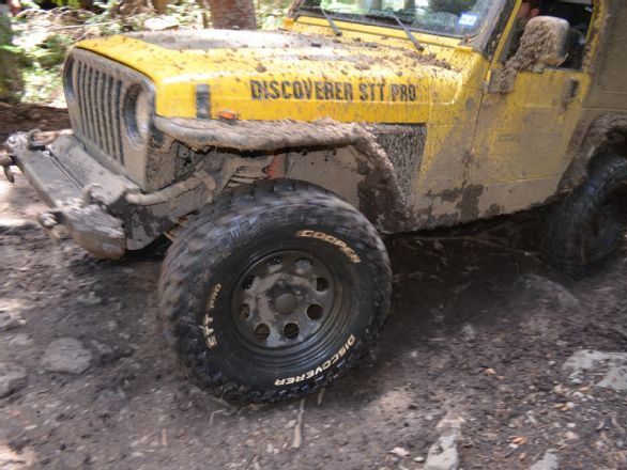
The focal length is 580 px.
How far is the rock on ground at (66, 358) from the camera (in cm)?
285.4
